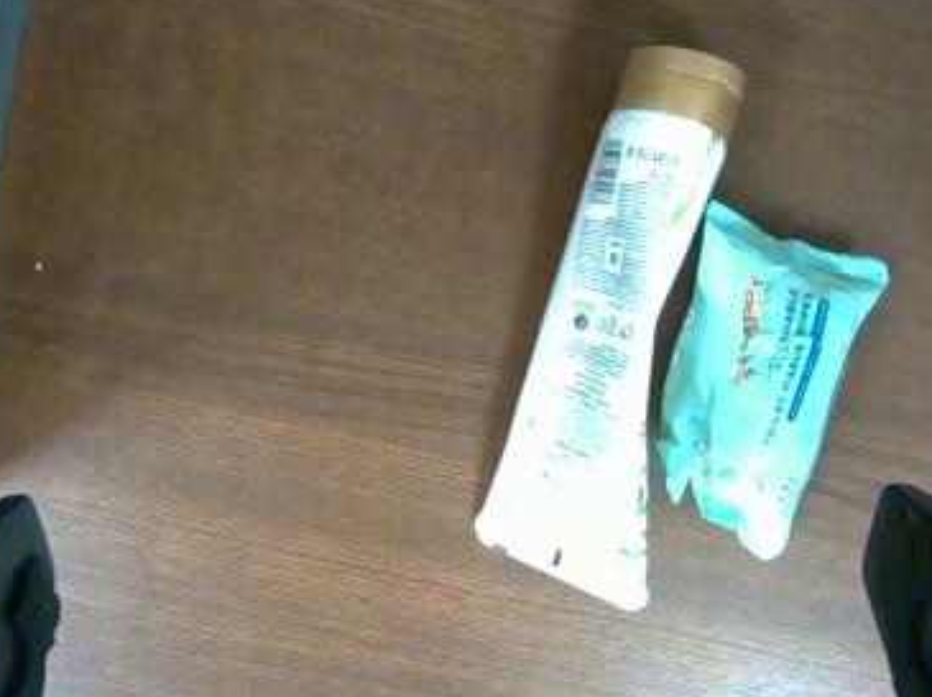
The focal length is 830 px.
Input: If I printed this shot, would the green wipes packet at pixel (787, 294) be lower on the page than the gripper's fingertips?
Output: no
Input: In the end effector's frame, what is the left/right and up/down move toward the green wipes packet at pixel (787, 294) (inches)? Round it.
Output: right by 5 inches and down by 3 inches
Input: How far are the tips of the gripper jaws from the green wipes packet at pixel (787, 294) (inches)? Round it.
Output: 10 inches
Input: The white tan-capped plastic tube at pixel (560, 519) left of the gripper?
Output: no
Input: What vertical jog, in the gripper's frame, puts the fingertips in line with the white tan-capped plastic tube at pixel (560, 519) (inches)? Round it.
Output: down by 7 inches
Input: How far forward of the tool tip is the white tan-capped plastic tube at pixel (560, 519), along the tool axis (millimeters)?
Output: 174 millimeters
